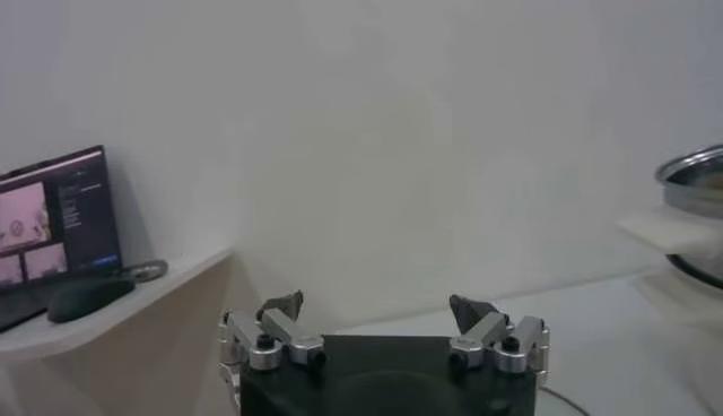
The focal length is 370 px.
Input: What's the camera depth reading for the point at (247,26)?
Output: around 64 centimetres
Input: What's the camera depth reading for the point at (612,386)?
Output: around 40 centimetres
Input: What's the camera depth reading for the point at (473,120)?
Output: around 61 centimetres
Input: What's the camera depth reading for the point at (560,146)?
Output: around 60 centimetres
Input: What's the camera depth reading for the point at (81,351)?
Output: around 85 centimetres
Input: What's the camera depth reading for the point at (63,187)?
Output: around 74 centimetres
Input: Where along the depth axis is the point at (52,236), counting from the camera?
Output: around 75 centimetres
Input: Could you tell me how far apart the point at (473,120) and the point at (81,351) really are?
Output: around 99 centimetres
